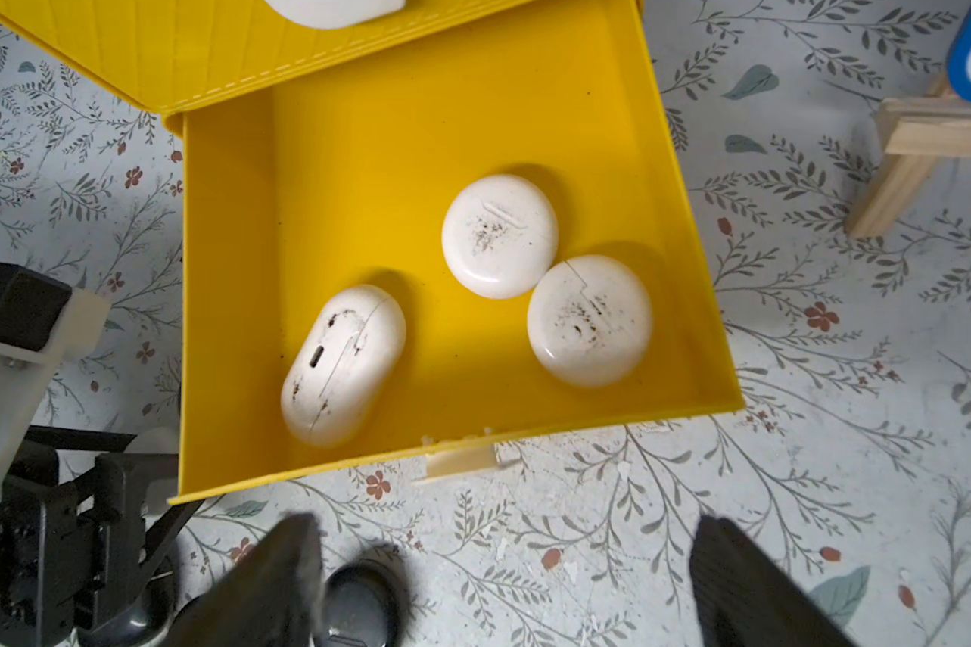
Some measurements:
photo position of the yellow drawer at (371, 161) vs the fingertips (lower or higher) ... higher
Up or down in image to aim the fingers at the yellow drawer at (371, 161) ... up
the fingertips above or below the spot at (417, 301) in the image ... below
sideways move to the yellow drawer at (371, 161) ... left 71mm
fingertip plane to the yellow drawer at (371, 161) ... 183mm
